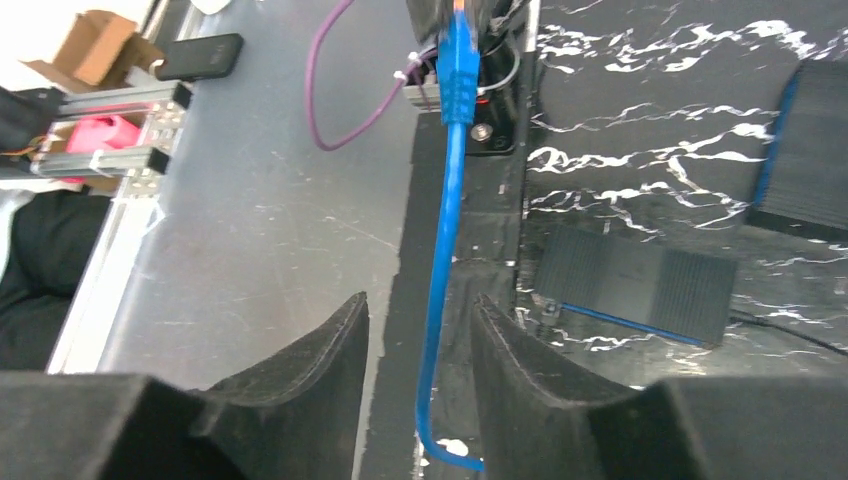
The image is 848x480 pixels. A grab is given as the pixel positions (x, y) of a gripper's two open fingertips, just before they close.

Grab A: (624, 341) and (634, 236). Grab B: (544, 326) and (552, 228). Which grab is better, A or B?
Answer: A

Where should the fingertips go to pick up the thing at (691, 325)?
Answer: [[614, 337], [639, 237]]

